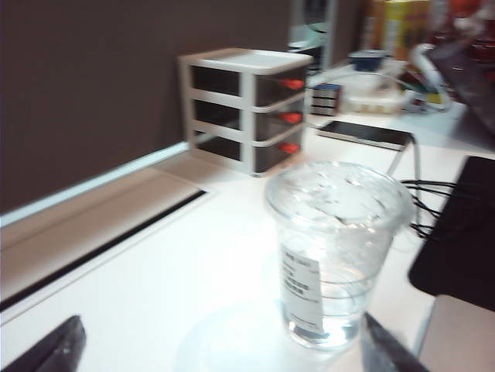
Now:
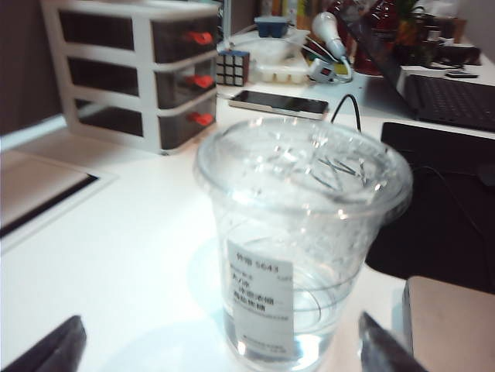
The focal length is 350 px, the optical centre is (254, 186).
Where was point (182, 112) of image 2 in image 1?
[273, 143]
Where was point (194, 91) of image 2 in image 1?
[285, 126]
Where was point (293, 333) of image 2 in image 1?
[322, 314]
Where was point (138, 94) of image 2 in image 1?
[240, 129]
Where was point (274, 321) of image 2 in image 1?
[309, 303]
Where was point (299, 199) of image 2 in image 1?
[321, 220]
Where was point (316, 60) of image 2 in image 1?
[409, 91]
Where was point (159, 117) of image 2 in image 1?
[255, 147]
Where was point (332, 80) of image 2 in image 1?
[424, 110]
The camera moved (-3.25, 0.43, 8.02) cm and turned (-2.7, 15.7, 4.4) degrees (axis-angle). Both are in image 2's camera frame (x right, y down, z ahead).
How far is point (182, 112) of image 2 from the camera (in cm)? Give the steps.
In image 1: (273, 143)
Lens distortion: small
With the camera's turn undone = (273, 143) rotated by (2.7, -15.7, -4.4) degrees = (172, 127)
Parallax in y = 127 - 112 = 15 px
Pixels from centre = 127 - 186 = -59 px
Depth = (focal length * move down - pixels from centre * move ahead) / parallax = (350 * 0.43 - (-59) * 8.02) / 15 = (150.5 - (-473.18)) / 15 = 623.68 / 15 = 41.6 cm
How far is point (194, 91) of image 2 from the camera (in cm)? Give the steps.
In image 1: (285, 126)
Lens distortion: small
With the camera's turn undone = (285, 126) rotated by (2.7, -15.7, -4.4) degrees = (183, 109)
Parallax in y = 109 - 91 = 18 px
Pixels from centre = 109 - 186 = -77 px
Depth = (focal length * move down - pixels from centre * move ahead) / parallax = (350 * 0.43 - (-77) * 8.02) / 18 = (150.5 - (-617.54)) / 18 = 768.04 / 18 = 42.7 cm
